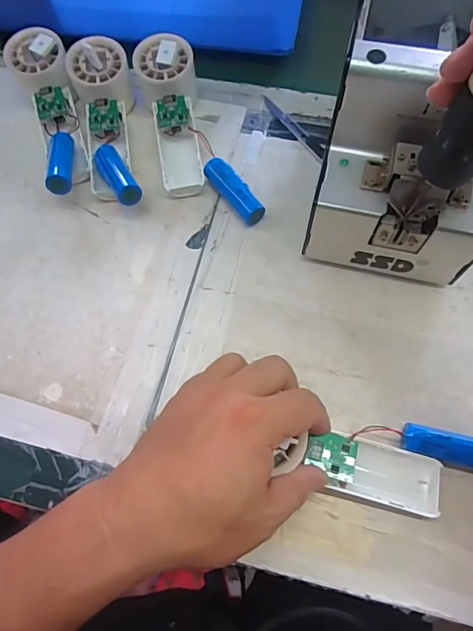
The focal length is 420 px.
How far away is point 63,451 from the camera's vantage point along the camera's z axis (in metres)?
0.314

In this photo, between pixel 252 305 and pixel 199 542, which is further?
pixel 252 305

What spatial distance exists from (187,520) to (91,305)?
214 millimetres

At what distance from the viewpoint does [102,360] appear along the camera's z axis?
341 mm

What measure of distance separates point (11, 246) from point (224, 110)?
0.254 m

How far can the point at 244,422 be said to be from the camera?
22.1 centimetres

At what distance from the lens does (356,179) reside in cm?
30.1

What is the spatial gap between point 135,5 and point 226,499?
47.8cm

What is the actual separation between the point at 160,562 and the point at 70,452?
0.144 metres

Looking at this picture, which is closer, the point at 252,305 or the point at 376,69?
the point at 376,69

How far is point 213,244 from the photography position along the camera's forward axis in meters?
0.379

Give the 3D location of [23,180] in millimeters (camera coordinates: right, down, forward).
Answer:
(-215, -136, 417)

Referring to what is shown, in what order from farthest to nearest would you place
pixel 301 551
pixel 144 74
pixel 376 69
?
1. pixel 144 74
2. pixel 301 551
3. pixel 376 69

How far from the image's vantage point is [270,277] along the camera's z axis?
0.365 m

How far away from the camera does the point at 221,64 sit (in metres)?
0.523

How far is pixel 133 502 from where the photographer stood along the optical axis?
0.209 m

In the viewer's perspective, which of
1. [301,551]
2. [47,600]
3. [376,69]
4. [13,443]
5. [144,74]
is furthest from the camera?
[144,74]

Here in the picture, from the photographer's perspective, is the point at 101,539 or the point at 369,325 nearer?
the point at 101,539

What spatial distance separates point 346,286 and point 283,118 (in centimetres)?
20.1

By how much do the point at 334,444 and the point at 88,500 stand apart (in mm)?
156

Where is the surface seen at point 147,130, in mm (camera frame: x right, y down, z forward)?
(-93, -194, 436)

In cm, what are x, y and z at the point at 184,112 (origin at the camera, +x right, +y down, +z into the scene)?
(-5.0, -19.3, 39.6)

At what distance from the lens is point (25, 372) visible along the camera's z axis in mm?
337
